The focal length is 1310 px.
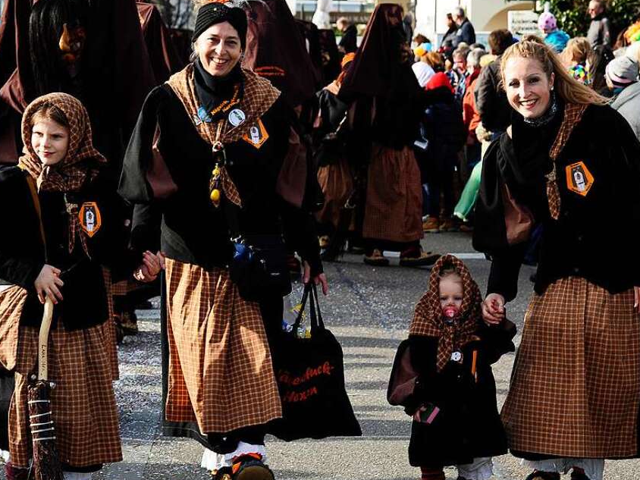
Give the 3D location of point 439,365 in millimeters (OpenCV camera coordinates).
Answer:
(459, 481, 5051)

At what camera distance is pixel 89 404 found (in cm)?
497

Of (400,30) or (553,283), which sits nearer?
(553,283)

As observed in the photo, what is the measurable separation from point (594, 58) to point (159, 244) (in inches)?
245

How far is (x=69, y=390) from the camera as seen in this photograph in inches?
193

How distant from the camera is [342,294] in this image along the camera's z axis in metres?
10.3

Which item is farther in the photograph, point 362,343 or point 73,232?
point 362,343

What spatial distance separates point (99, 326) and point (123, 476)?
2.82 ft

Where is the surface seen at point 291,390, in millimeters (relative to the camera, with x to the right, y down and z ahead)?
(-111, 590, 5131)

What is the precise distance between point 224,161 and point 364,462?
1.62 metres

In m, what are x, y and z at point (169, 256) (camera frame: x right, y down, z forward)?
(-0.59, 0.06, 5.11)

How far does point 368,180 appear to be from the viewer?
451 inches

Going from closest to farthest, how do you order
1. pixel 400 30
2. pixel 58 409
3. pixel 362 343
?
pixel 58 409
pixel 362 343
pixel 400 30

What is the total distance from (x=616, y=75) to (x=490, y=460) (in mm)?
4348

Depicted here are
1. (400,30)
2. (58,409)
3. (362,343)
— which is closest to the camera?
(58,409)

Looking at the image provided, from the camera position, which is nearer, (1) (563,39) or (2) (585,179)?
(2) (585,179)

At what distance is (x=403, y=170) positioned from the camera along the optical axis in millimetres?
11394

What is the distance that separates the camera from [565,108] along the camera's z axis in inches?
199

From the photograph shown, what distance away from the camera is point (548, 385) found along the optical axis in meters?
5.04

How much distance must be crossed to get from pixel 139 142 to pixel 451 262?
1.30m

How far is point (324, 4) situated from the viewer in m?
28.1

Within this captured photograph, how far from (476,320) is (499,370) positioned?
2.61 metres

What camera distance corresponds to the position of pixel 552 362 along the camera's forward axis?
505 centimetres
